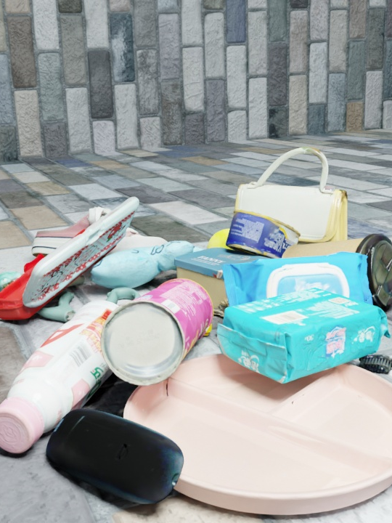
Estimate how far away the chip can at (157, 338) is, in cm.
62.8
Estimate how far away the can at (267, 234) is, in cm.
89.8
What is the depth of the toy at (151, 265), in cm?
91.0
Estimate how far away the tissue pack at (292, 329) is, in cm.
60.5
